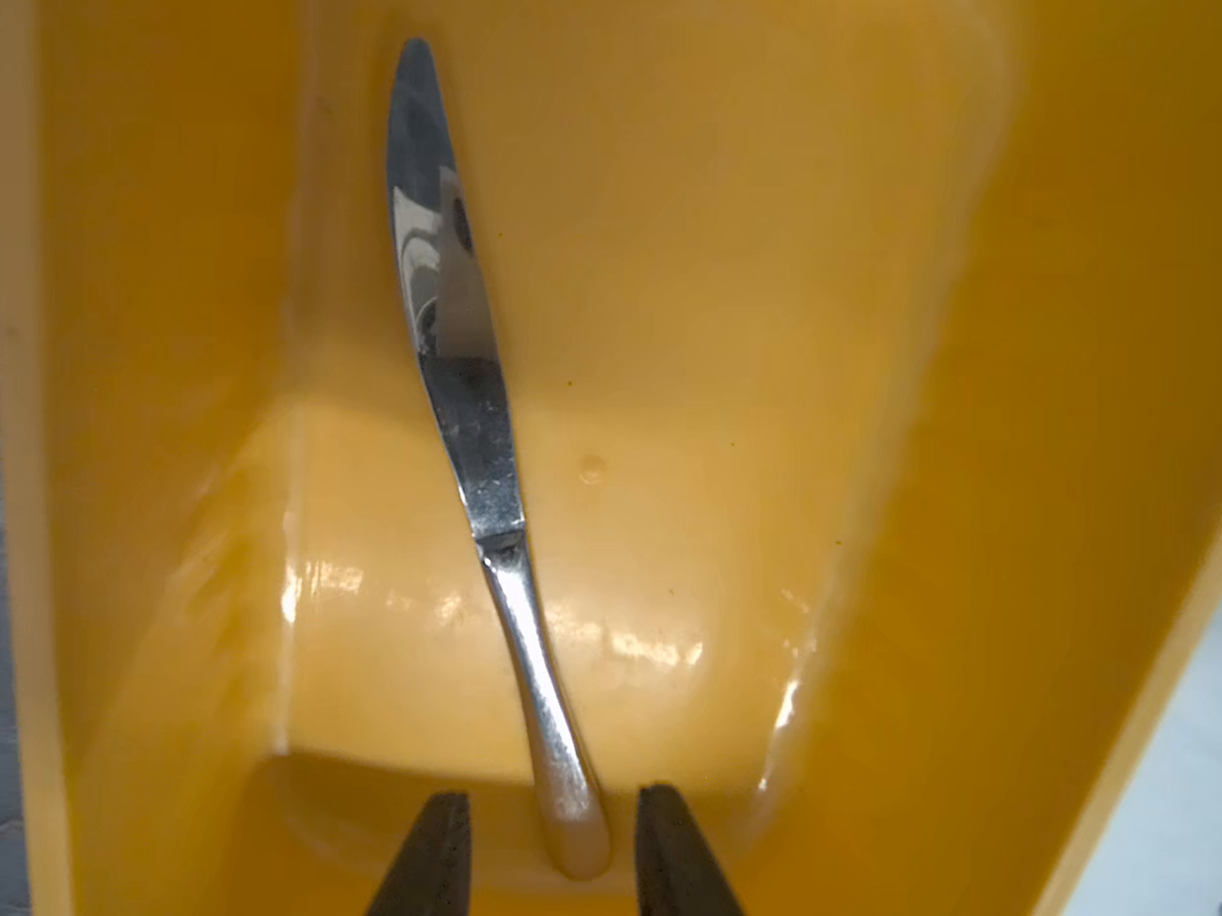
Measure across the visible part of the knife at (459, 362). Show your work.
Physical span ≈ 18.3 cm
Endpoints: (395, 77), (576, 878)
Span in the image = √((576 - 395)² + (878 - 77)²) = 821 px
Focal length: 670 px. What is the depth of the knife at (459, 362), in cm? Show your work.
Depth = focal length · physical span / span in the image = 670 · 18.3 / 821 = 14.9 cm
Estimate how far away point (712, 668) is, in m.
0.168
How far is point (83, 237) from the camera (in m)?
0.078
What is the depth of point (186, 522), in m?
0.115
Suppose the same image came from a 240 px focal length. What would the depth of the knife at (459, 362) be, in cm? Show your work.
Depth = focal length · physical span / span in the image = 240 · 18.3 / 821 = 5.3 cm
